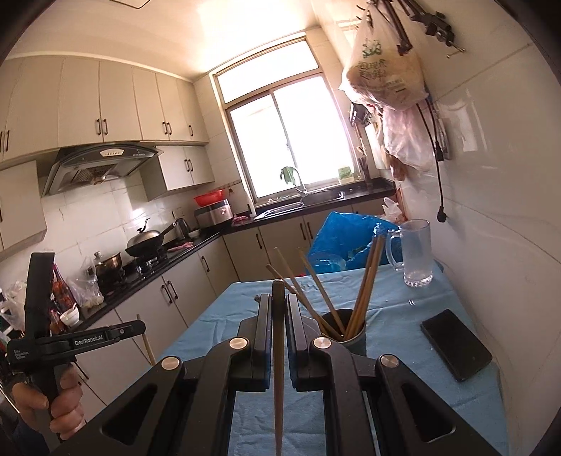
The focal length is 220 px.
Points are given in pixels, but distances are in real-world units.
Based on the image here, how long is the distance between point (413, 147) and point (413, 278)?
431 mm

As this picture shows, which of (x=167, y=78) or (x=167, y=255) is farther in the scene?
(x=167, y=78)

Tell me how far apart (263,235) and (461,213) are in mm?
1433

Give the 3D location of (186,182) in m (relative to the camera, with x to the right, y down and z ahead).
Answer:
(-0.875, -0.442, 1.891)

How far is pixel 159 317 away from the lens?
1053 mm

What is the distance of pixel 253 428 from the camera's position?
0.720 feet

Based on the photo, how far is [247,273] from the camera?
1.90 metres

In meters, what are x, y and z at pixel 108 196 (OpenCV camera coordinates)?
(-1.368, -0.283, 1.340)

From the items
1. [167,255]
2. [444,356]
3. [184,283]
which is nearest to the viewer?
[444,356]

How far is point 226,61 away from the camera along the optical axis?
1.92m

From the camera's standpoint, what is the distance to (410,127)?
576 mm

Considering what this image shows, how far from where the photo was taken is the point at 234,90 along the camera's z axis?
2.10 m

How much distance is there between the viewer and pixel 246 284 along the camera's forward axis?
0.76 m

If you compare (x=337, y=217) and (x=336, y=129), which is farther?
(x=336, y=129)

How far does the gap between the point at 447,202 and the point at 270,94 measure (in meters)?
2.07

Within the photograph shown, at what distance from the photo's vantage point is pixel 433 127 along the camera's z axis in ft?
1.54

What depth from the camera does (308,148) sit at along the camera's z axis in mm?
2079

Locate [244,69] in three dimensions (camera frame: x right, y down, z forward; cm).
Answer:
(-39.6, -181.7, 199.3)

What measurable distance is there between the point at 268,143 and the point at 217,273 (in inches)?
55.26

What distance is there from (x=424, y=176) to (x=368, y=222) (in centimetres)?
31.4

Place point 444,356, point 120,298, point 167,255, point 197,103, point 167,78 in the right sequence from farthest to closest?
1. point 197,103
2. point 167,78
3. point 167,255
4. point 120,298
5. point 444,356

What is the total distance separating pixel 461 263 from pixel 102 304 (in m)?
1.50

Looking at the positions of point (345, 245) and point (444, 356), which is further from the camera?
point (345, 245)
